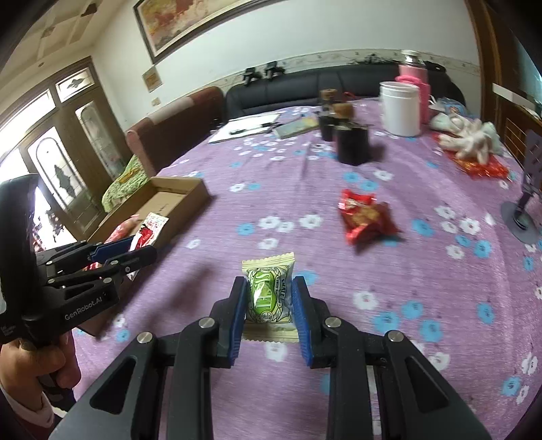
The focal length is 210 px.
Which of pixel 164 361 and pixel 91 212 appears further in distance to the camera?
pixel 91 212

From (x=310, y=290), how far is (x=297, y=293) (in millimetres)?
80

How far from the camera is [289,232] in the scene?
0.234 metres

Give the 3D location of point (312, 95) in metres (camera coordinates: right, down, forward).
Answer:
(0.291, -0.913, 1.203)

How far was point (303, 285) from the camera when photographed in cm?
10.8

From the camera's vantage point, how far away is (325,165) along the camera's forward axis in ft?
1.011

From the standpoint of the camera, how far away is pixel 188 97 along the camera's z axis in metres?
1.380

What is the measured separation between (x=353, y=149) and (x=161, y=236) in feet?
1.004

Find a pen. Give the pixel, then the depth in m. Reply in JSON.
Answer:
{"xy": [235, 132], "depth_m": 0.572}

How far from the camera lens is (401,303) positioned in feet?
0.457

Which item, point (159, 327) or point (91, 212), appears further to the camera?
point (91, 212)

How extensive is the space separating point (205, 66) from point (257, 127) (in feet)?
5.576

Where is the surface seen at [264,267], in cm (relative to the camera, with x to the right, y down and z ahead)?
(-0.4, 2.5, 12.7)

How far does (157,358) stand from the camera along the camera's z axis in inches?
2.38

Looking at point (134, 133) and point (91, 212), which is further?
point (91, 212)

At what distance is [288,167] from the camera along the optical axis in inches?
12.97

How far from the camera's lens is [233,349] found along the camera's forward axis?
0.231ft

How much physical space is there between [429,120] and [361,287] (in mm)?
457

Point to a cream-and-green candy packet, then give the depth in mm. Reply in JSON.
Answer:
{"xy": [269, 294], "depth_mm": 111}
